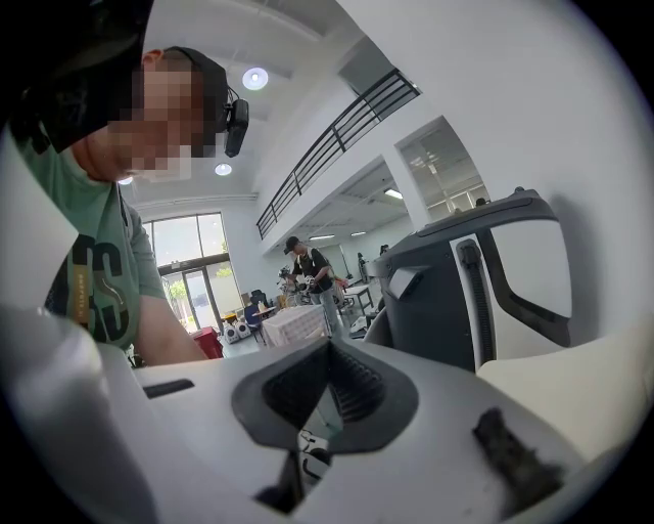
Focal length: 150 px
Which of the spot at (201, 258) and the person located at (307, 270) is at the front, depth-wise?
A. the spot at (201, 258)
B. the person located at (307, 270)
B
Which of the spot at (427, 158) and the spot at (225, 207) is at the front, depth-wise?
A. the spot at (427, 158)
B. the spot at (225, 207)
A
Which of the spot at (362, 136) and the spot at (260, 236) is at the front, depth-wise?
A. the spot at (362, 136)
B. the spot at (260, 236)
A
